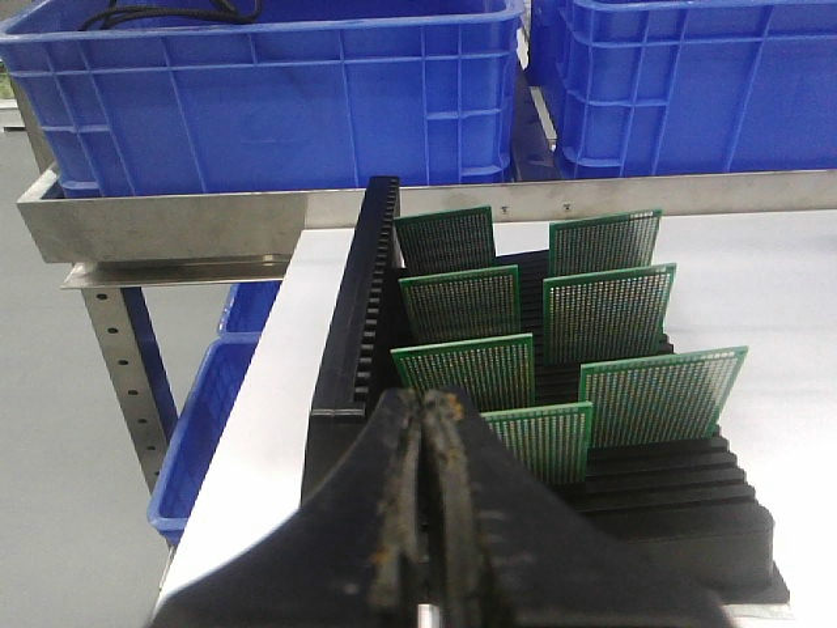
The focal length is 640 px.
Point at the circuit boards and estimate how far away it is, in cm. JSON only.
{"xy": [608, 308], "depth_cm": 32.1}
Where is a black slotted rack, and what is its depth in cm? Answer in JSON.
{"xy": [360, 315], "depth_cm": 28.3}
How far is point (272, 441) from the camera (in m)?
0.35
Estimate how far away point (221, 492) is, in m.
0.33
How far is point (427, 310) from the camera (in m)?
0.34
